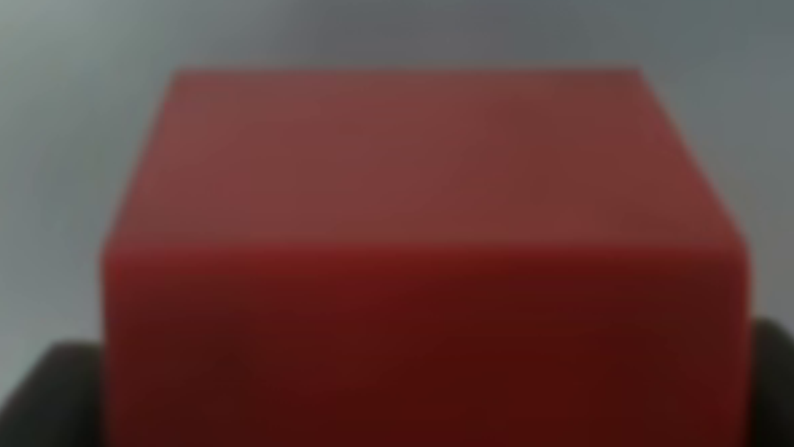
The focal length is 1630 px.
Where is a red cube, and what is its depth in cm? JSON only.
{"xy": [429, 313], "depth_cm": 10.6}
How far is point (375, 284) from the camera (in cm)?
10.5
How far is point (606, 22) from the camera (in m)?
0.17
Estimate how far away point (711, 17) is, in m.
0.17
